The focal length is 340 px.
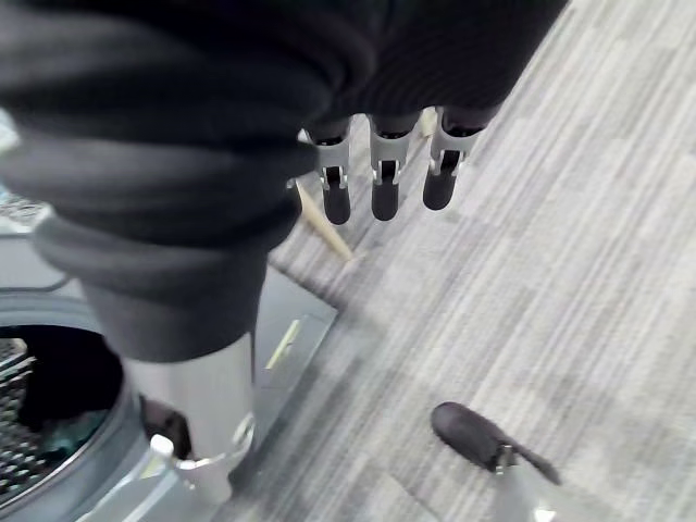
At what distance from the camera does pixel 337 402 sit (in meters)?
0.64

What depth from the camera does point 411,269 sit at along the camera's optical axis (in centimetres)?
68.2

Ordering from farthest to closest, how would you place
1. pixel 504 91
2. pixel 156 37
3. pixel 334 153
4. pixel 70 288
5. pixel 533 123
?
pixel 533 123 > pixel 70 288 > pixel 334 153 > pixel 504 91 > pixel 156 37

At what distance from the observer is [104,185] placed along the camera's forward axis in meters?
0.05

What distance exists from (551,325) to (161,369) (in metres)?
0.63

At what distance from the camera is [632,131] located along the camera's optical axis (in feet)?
2.02

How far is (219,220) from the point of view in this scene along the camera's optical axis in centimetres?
5.4

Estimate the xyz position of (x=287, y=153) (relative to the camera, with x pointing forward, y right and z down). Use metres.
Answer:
(0.059, -0.007, -0.021)

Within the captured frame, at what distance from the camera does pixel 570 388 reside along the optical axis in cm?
51.9

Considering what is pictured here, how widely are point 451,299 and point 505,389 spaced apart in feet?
0.56

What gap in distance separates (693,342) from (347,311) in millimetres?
530

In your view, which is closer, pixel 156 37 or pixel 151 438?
pixel 156 37

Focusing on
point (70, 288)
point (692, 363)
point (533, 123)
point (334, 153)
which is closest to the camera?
point (334, 153)

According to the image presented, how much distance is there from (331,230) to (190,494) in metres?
0.50

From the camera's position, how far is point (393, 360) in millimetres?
630

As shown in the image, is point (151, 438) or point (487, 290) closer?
point (151, 438)

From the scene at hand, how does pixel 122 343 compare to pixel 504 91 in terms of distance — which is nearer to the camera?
pixel 122 343

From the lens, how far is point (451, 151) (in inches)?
5.45

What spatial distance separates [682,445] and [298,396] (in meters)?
0.58

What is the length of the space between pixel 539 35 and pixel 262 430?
0.65 m

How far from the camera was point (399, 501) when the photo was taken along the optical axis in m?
0.55

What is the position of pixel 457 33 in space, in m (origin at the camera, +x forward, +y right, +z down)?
(0.065, 0.024, -0.046)

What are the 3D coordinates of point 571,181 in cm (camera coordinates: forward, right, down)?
(62.6, 43.5, -17.5)
